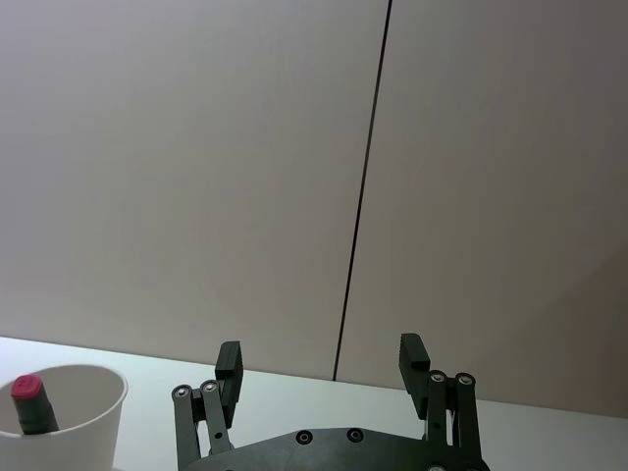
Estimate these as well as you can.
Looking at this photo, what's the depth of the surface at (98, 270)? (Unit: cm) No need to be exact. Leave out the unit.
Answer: 53
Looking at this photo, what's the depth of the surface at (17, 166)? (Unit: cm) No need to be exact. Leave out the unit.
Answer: 50
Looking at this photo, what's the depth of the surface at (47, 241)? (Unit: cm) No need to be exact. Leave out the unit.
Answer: 52
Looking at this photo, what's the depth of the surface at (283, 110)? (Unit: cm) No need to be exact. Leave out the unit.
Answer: 47
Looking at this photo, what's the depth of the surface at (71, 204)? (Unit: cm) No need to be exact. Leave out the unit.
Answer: 51
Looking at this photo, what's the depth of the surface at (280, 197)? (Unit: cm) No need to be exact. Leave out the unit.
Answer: 50
